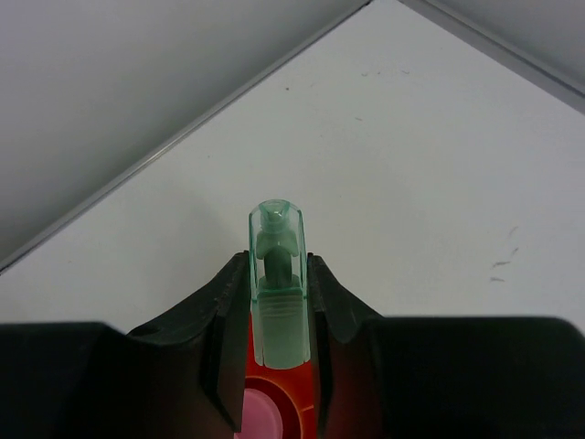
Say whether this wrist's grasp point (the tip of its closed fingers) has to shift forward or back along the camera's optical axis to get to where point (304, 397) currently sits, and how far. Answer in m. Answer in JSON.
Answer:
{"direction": "forward", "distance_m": 0.082}

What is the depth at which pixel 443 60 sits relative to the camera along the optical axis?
0.468 meters

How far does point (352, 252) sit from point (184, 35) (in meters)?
0.357

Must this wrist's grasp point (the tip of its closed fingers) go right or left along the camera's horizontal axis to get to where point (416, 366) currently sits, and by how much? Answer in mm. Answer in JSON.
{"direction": "right", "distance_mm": 17}

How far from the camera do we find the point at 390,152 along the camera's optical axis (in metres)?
0.416

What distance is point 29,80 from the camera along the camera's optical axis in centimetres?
37.9

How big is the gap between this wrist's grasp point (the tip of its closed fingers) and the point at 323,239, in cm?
23.2

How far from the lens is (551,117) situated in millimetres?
423

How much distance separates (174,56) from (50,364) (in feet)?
1.706

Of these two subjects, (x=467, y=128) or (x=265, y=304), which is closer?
(x=265, y=304)

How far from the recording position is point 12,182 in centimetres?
44.3

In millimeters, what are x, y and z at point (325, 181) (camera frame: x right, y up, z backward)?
(34, 44, -406)

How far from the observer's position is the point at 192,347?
2.42 inches

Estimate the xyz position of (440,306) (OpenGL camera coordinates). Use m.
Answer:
(0.138, -0.083, -0.343)

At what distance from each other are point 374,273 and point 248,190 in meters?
0.166

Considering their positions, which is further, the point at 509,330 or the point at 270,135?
the point at 270,135

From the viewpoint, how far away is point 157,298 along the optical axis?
36.4cm

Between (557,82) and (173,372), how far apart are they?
58.1cm

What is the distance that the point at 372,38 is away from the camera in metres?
0.492

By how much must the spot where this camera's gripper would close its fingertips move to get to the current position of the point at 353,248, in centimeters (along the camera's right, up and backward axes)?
(6.6, -1.1, -22.3)

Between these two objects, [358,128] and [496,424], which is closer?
[496,424]

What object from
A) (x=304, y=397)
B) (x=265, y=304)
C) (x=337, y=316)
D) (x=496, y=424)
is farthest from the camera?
(x=304, y=397)

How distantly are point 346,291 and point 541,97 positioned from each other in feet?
1.550

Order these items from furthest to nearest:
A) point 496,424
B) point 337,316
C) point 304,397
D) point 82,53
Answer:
point 82,53 > point 304,397 > point 337,316 > point 496,424

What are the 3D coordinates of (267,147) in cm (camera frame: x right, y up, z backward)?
(-3.4, 8.7, -43.0)

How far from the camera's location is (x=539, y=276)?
1.141 ft

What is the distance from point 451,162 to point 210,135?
28.7 cm
